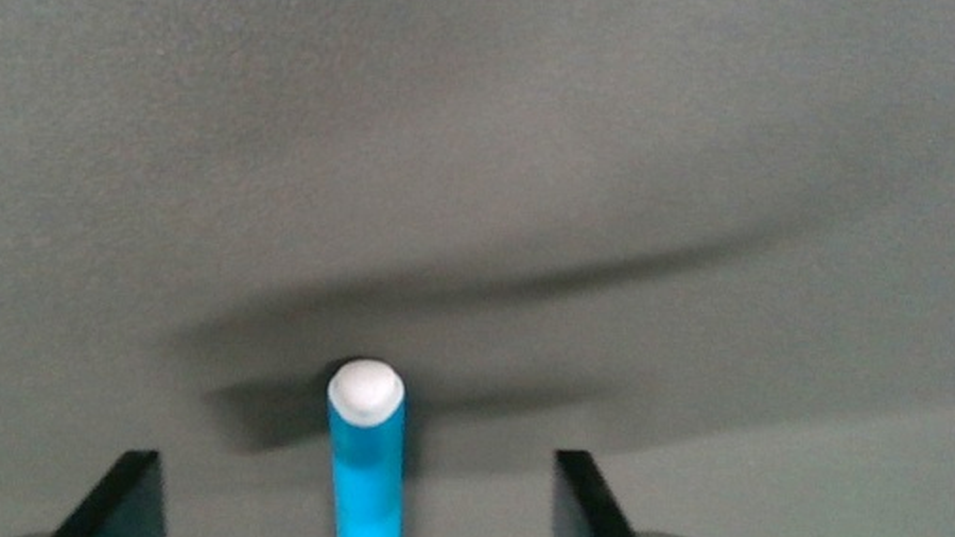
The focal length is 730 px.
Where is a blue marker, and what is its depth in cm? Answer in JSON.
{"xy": [367, 392], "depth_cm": 14.3}
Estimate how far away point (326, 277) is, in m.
0.136
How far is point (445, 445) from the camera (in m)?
0.164
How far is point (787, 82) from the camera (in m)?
0.113
